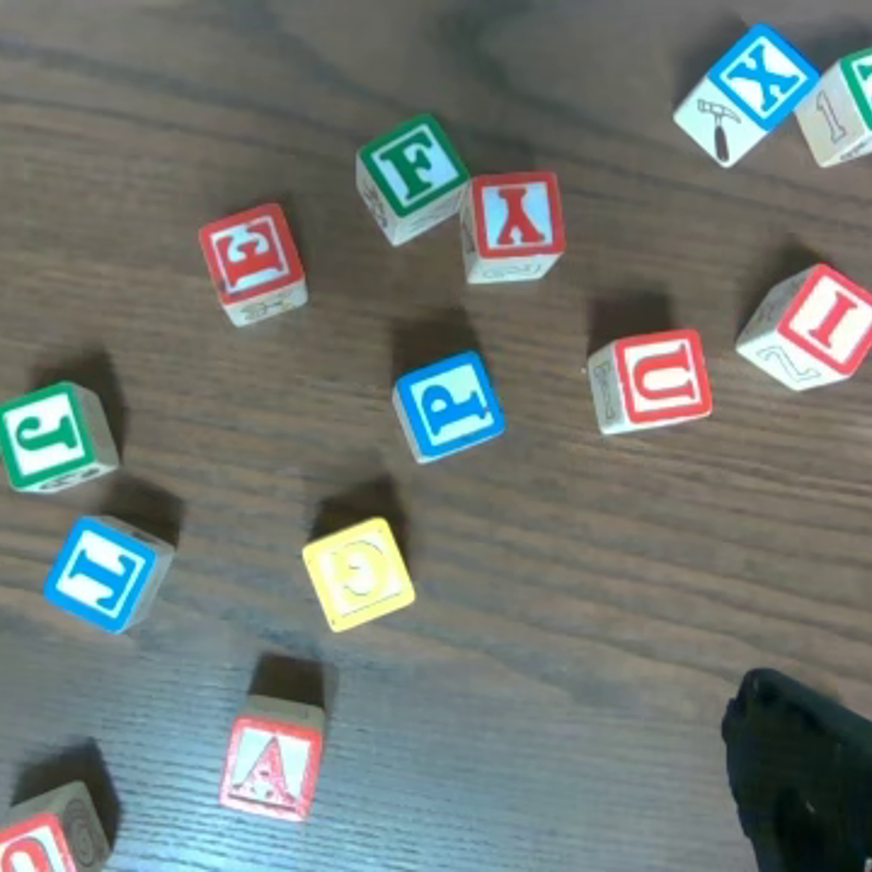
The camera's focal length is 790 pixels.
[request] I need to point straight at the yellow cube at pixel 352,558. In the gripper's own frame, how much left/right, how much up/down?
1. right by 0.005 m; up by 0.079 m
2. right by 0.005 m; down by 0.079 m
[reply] 2. right by 0.005 m; down by 0.079 m
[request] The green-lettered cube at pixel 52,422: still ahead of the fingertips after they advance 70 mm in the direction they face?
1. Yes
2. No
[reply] 1. Yes
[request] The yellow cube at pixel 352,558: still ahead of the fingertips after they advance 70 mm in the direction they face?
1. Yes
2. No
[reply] 1. Yes
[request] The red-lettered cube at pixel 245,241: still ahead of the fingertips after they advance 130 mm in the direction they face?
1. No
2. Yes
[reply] 2. Yes
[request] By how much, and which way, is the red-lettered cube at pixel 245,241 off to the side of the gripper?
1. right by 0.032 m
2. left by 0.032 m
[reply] 2. left by 0.032 m
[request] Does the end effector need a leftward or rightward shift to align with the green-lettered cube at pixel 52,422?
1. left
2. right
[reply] 1. left
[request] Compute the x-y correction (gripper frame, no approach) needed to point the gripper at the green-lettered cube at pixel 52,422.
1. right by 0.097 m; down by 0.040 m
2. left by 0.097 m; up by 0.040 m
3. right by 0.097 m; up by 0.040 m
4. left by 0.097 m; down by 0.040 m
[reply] 4. left by 0.097 m; down by 0.040 m
